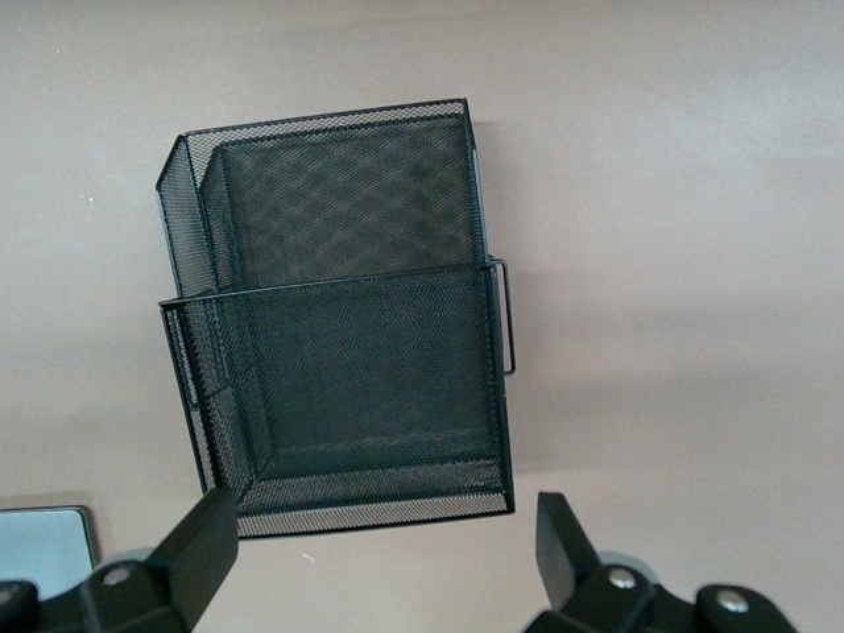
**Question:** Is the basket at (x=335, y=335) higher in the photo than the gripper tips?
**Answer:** yes

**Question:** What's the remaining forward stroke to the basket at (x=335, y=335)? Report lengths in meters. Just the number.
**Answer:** 0.363

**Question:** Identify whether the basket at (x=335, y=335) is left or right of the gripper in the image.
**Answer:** left

